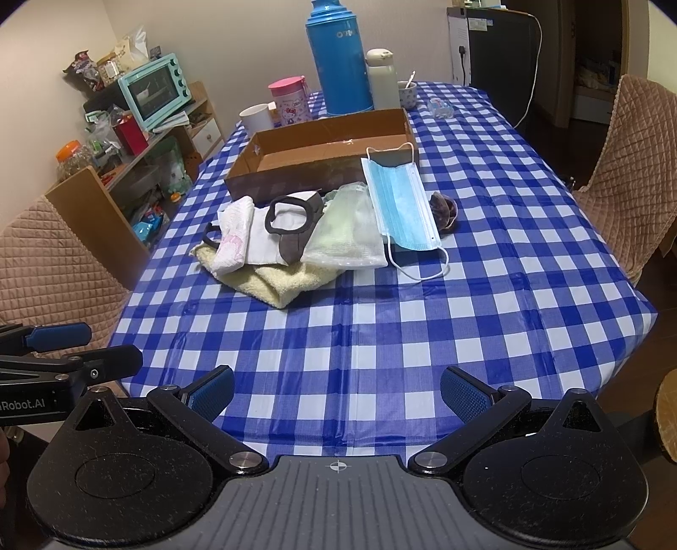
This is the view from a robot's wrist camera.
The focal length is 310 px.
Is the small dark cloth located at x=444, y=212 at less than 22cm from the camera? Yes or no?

No

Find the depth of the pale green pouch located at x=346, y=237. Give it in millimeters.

362mm

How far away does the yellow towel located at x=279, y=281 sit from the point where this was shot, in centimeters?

36.9cm

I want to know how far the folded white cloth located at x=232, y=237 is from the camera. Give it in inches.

16.4in

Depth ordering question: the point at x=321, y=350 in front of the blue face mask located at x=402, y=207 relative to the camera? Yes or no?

Yes

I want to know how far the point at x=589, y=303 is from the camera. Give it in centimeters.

30.0cm

